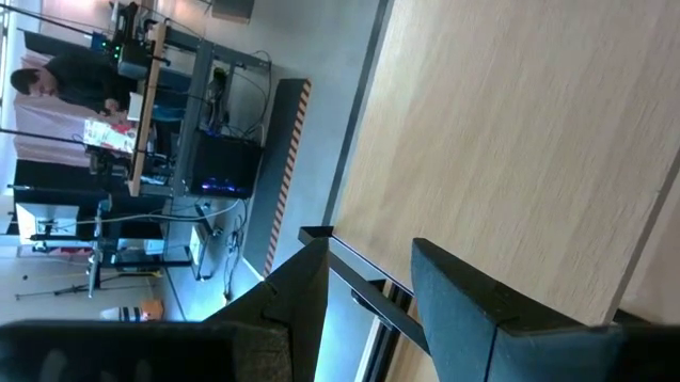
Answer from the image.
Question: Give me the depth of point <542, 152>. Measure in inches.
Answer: 6.8 in.

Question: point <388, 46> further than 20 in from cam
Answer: No.

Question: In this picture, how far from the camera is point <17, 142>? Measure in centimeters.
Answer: 293.1 cm.

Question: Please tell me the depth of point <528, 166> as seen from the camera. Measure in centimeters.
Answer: 17.7 cm.

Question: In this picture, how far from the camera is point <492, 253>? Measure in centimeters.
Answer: 18.7 cm.

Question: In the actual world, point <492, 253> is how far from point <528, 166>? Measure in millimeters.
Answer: 50 mm.

